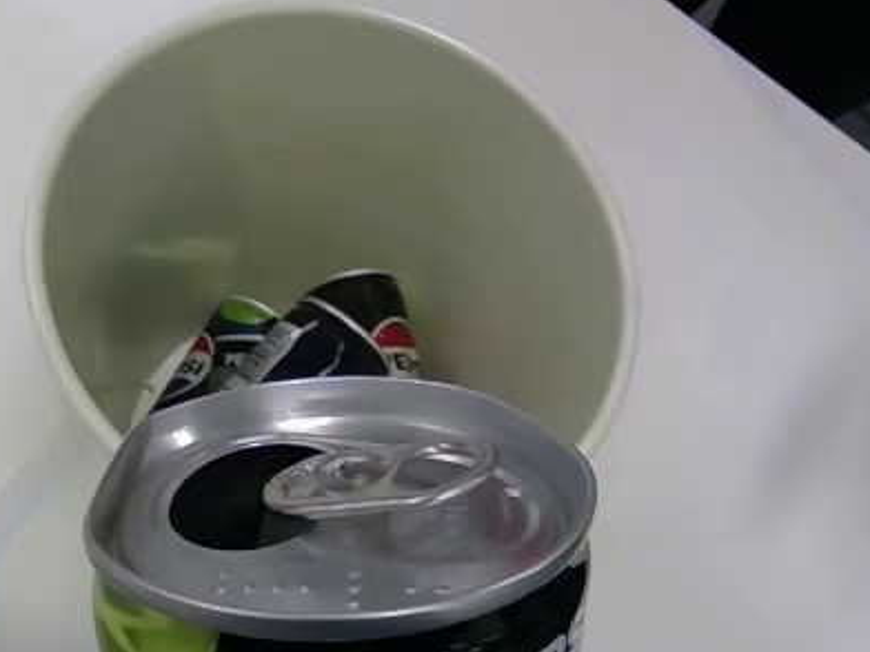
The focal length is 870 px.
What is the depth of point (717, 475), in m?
0.559
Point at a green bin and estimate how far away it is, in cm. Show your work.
Pixel: (573, 194)
Edge pixels: (32, 226), (615, 229)
Size in pixels = √((615 - 32)² + (229 - 226)²) = 583 px
True size ≈ 19.6 cm
Distance = focal length × true size / size in pixels = 870 × 19.6 / 583 = 29.2 cm
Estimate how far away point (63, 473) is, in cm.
46.8
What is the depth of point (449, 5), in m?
0.631
